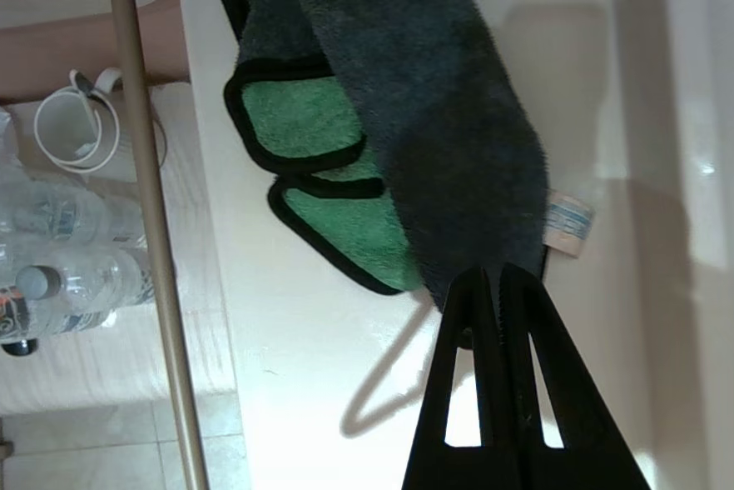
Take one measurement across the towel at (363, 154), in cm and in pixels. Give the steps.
Physical size ~ 14.1 cm
Edges: (248, 154), (544, 154)
Apparent size = 544 - 248 = 296 px
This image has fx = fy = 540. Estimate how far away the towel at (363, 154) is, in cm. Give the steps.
Depth = focal length * physical size / apparent size = 540 * 14.1 / 296 = 25.7 cm
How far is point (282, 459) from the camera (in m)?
0.294
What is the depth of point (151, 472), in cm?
109.9
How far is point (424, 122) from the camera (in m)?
0.239
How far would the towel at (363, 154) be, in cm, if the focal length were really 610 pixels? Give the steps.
Depth = focal length * physical size / apparent size = 610 * 14.1 / 296 = 29.1 cm
